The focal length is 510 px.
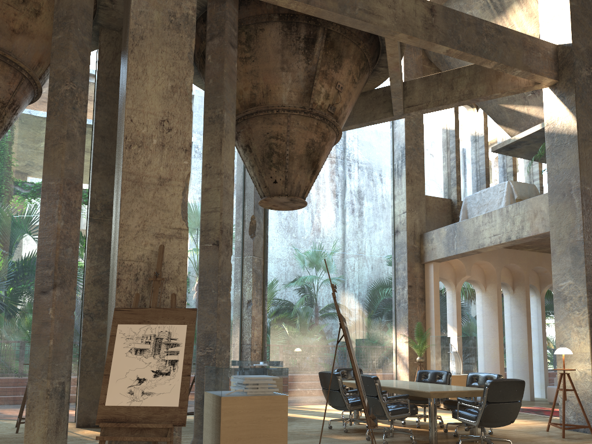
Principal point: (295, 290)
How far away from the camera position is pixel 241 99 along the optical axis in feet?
26.1

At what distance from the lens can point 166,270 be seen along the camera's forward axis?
4691 mm

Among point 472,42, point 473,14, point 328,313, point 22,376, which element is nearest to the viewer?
point 472,42

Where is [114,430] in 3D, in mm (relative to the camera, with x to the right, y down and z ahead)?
(-1387, 1070, 3876)

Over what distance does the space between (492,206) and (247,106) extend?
6.04 meters

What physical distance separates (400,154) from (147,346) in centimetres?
1007

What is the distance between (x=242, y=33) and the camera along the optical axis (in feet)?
24.8

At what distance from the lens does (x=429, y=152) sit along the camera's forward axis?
58.8 meters

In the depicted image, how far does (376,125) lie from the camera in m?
30.6

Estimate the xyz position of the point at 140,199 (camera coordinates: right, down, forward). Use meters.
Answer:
(-1.43, -0.84, 4.67)

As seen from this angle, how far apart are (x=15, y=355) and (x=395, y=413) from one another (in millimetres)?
34217

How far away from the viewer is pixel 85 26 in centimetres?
615

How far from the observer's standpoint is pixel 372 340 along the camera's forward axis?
2008 inches

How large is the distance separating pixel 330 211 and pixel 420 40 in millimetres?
47731

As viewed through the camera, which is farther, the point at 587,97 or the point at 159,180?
the point at 587,97

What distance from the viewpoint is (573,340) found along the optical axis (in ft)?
26.1

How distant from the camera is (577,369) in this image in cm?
786

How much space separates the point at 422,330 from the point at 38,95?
853 centimetres

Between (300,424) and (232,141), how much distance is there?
4.54 m

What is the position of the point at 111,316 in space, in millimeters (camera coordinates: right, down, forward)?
(-1732, 243, 4780)

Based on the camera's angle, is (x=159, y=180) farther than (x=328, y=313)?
No

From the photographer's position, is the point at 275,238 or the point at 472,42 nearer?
the point at 472,42

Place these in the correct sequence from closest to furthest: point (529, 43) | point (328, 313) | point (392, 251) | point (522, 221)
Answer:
point (529, 43), point (522, 221), point (392, 251), point (328, 313)
